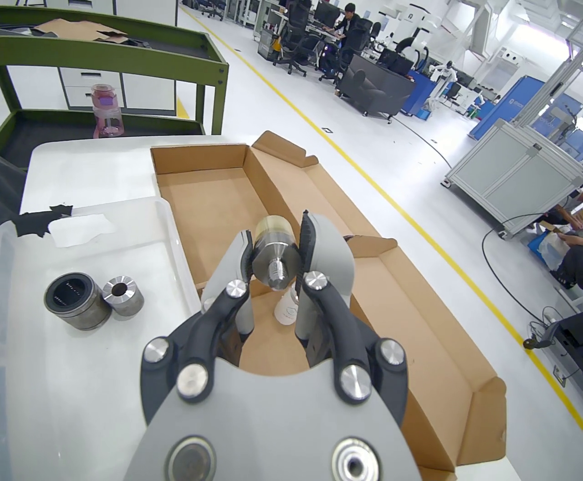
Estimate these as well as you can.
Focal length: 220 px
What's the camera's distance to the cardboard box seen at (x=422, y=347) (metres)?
0.37
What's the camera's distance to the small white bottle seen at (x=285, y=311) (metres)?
0.32
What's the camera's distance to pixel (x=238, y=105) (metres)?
2.19
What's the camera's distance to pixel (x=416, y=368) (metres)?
0.32
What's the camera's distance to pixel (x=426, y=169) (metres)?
2.74
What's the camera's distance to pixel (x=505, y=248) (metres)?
2.01
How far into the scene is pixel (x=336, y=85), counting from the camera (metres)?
3.78
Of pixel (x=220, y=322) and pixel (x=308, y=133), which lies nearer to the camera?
pixel (x=220, y=322)
